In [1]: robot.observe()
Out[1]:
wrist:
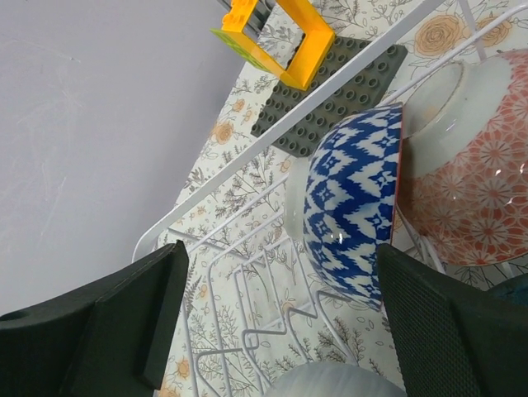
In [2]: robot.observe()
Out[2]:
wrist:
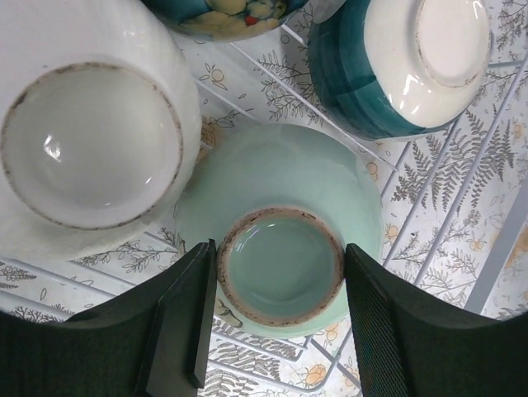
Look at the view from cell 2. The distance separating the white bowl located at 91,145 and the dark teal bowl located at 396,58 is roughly 152 mm.
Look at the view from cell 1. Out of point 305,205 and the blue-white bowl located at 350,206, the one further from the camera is point 305,205.
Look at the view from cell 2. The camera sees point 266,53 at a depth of 242 mm.
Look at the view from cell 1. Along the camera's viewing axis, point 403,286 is 113 mm out.
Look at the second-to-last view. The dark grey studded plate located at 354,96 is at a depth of 318 mm.
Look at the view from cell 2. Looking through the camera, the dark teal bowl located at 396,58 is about 182 mm away.
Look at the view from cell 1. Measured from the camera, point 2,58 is 358 mm away.
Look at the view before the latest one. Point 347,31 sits 361 mm from the camera.
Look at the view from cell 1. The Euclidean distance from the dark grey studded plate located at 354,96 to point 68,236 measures 383 mm.
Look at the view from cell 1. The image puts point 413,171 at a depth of 161 mm.
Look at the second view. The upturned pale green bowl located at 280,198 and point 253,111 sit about 116 mm from each other.
